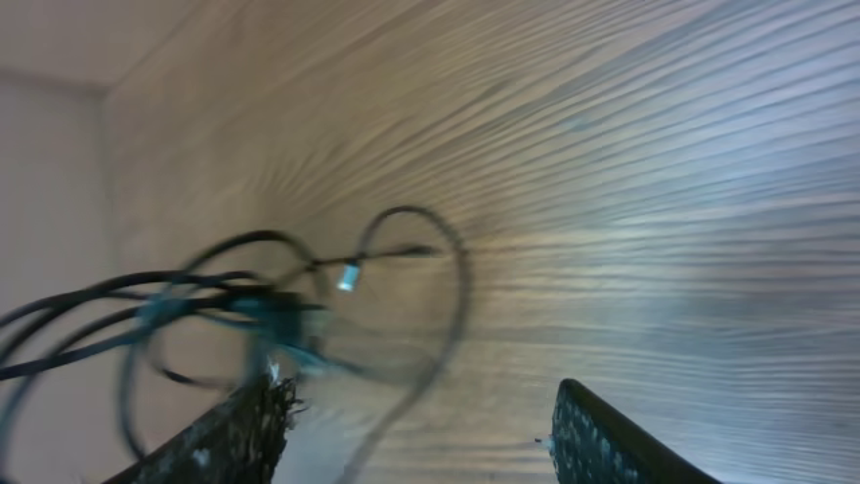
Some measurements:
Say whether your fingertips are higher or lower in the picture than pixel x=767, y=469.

Higher

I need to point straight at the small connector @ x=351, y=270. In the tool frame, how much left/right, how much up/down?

Left 8.0 cm, down 14.5 cm

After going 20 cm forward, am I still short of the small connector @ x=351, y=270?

Yes

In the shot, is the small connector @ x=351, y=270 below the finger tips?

No

